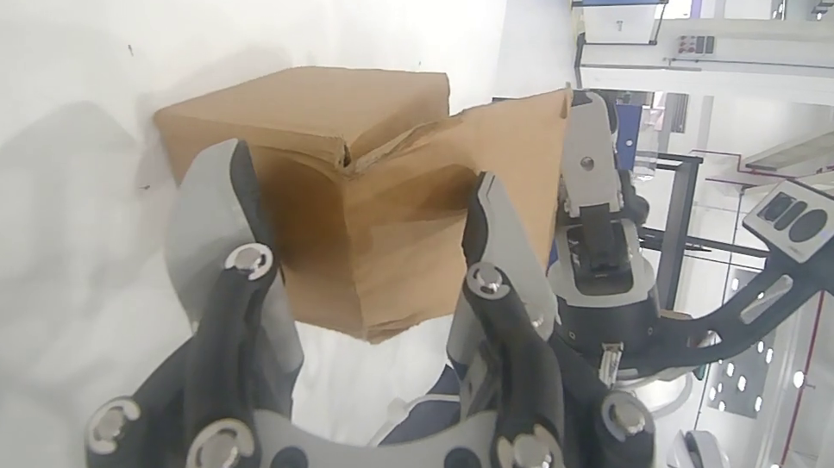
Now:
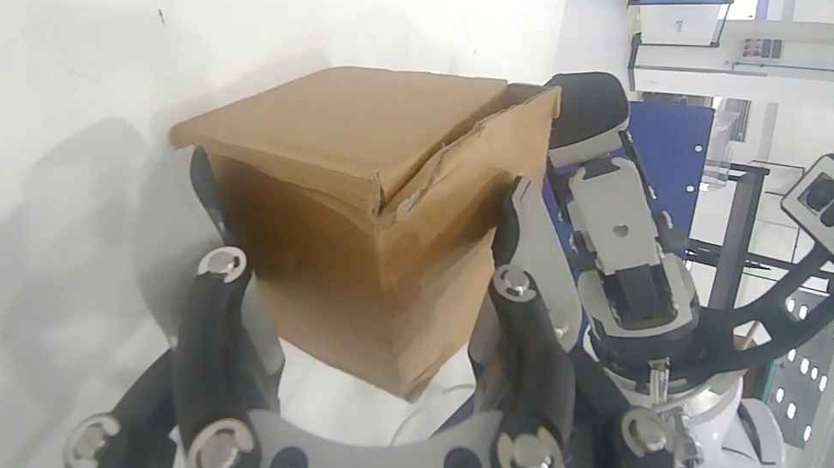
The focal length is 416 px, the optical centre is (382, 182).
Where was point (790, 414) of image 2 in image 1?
[741, 386]
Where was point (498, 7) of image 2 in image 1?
[442, 10]
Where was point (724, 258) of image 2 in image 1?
[667, 243]
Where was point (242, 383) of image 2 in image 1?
on the gripper
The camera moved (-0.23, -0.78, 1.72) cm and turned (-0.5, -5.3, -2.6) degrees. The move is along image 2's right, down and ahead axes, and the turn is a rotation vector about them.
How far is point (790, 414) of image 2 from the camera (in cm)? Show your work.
Match in image 1: (741, 386)
Lens distortion: too large to triangulate
Estimated depth ≈ 484.4 cm
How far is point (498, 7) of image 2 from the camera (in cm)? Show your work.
Match in image 1: (442, 10)
Lens distortion: small
With the camera's turn undone = (442, 10) rotated by (0.5, 5.3, 2.6) degrees = (490, 6)
Parallax in x = 490 - 498 = -8 px, too small to triangulate
Estimated depth ≈ 32.8 cm
